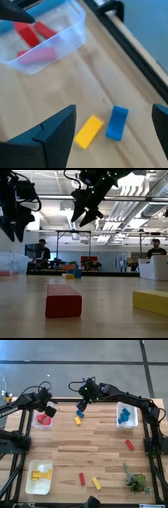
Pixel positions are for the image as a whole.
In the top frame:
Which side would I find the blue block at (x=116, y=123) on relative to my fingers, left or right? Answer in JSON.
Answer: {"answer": "right"}
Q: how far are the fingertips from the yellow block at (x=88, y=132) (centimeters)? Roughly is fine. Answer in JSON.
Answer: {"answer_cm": 21}
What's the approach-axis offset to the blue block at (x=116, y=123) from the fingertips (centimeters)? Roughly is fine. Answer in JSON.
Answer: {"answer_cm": 16}
